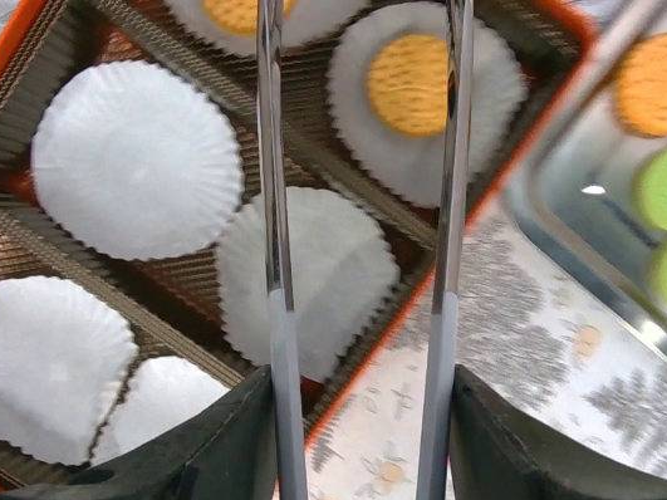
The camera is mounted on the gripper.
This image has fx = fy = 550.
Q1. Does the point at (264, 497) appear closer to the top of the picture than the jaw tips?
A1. no

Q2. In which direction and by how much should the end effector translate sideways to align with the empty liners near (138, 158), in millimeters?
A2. left 113

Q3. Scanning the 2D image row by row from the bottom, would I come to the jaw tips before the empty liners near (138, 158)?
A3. yes

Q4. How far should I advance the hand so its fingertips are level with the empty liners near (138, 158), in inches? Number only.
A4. 5.8

